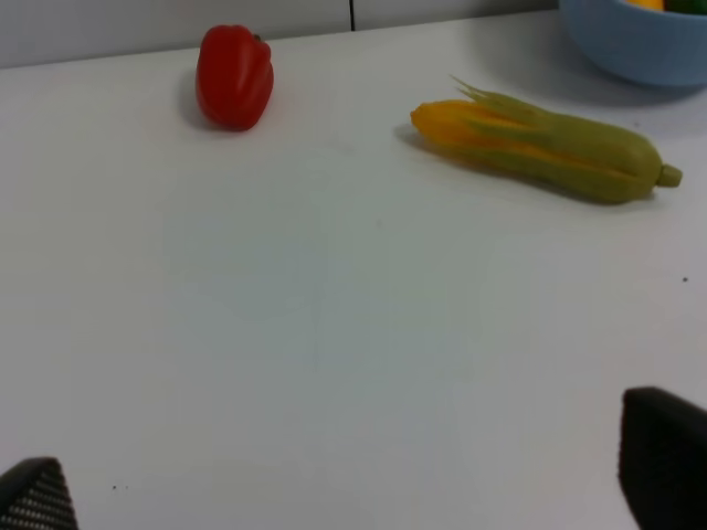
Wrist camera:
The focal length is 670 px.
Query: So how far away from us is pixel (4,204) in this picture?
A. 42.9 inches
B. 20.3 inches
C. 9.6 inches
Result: B. 20.3 inches
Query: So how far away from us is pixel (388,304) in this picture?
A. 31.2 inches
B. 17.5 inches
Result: B. 17.5 inches
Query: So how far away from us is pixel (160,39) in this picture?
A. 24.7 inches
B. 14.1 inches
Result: A. 24.7 inches
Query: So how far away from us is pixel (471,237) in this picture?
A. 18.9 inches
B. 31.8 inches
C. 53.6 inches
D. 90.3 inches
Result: A. 18.9 inches
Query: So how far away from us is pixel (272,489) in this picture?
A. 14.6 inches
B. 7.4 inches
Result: A. 14.6 inches
